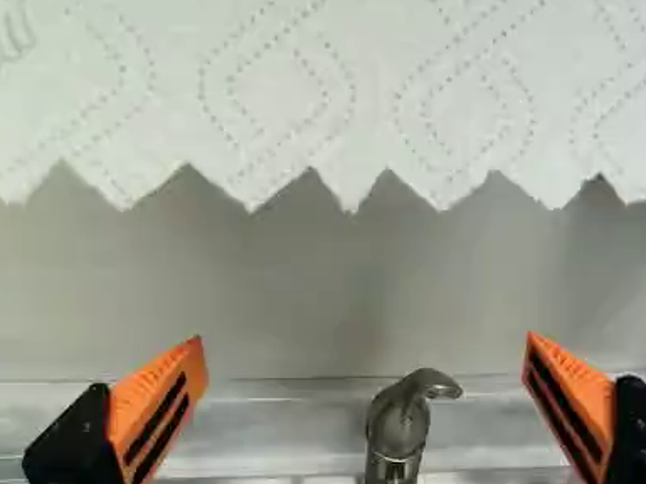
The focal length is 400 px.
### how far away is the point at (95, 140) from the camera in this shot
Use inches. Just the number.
3.4

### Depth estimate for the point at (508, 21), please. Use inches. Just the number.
3.2

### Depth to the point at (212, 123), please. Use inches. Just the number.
3.4

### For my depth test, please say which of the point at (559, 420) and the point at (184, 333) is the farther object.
point at (184, 333)

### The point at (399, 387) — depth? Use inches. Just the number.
11.0

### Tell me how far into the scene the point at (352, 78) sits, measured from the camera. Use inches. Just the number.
3.3

